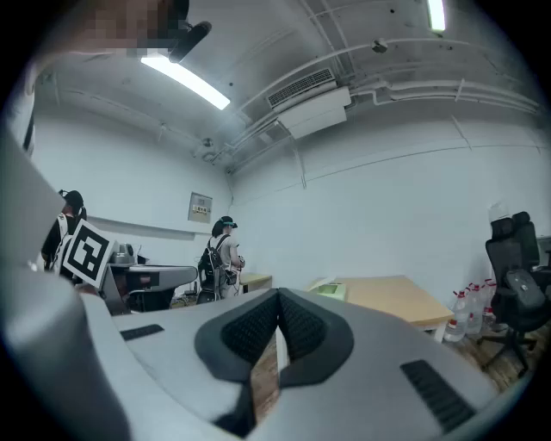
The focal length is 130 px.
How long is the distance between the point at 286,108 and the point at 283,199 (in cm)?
138.8

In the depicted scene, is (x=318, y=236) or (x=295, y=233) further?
(x=295, y=233)

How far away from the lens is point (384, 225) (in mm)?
1272

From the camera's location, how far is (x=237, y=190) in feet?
9.681

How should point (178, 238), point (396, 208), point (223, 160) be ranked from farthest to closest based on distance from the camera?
point (223, 160) > point (178, 238) > point (396, 208)

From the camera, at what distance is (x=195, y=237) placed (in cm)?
224.5

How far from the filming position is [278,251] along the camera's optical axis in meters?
2.030

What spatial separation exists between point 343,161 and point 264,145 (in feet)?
5.592

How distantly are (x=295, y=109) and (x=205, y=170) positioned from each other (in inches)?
85.67

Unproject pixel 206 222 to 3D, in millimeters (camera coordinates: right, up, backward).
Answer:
(-1455, -41, -2437)

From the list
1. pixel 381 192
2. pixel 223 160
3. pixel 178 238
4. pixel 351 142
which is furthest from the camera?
pixel 223 160

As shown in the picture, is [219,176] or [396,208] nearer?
[396,208]

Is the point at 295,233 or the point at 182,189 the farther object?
the point at 182,189

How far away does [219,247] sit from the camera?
4.590 feet

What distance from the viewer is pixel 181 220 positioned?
2037mm

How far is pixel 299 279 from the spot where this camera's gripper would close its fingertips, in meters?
1.858

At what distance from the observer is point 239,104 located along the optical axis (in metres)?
1.589

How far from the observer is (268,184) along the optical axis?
95.10 inches

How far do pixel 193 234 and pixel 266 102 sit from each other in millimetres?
2748

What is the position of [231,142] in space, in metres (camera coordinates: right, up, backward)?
(-0.911, 1.523, -2.228)

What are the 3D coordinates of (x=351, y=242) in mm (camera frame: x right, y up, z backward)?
(907, -269, -1463)

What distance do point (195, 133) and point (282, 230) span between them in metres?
2.481

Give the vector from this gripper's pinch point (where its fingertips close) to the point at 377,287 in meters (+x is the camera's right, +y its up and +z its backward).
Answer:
(0.889, -0.538, -0.803)

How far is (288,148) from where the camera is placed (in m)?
2.285

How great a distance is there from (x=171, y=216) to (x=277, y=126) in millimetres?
2603

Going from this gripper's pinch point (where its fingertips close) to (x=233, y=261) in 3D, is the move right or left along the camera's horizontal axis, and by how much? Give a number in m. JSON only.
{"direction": "left", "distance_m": 0.506}

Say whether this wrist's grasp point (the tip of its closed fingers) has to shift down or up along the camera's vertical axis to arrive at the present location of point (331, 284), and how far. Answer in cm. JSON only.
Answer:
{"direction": "down", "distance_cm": 49.9}
